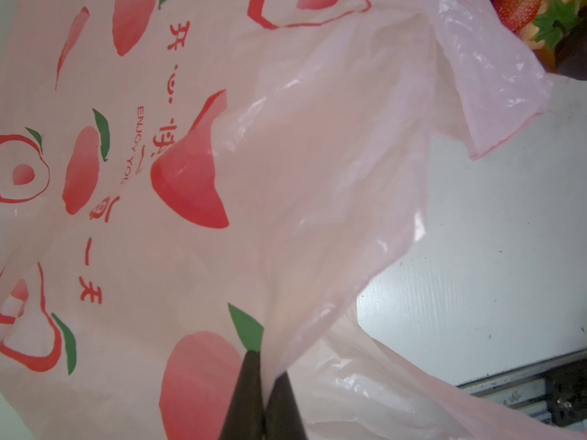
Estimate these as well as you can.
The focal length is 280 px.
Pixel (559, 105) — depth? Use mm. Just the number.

401

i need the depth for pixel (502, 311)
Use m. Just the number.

0.398

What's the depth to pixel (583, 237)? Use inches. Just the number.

16.7

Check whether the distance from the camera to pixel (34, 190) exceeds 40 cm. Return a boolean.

false

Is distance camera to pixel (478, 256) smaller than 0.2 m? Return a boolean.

false

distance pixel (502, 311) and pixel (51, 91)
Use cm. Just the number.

52.2

